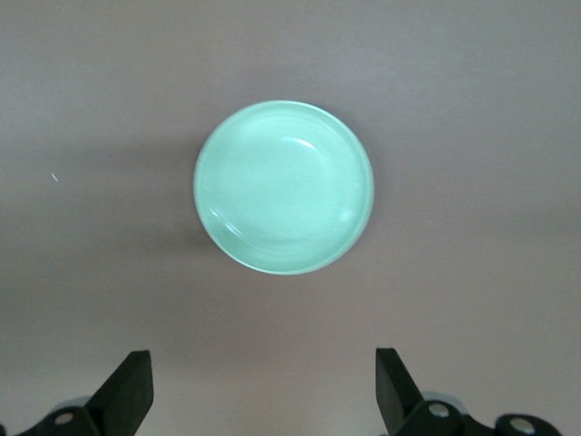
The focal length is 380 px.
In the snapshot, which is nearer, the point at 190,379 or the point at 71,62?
the point at 71,62

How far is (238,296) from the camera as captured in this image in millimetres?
485

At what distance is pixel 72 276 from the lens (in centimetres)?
48.2

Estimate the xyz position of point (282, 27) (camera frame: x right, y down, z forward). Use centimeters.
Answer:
(-0.9, -20.3, 40.3)

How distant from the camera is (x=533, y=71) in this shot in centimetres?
40.9

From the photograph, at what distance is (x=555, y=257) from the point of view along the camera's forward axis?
0.464 metres

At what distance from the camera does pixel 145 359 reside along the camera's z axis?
0.143 metres

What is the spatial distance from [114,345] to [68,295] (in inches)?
3.54

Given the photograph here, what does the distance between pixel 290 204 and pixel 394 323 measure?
208mm

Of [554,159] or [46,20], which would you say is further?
[554,159]

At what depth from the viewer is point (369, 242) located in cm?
46.4

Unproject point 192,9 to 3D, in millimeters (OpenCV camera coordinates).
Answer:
(-104, -221, 399)

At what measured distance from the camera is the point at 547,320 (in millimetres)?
487

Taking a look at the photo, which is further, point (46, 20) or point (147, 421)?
point (147, 421)

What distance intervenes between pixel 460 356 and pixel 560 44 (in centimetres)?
38.8

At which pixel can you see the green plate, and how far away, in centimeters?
(284,187), 44.4 centimeters

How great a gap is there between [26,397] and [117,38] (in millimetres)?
502

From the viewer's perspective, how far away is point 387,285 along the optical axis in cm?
47.8
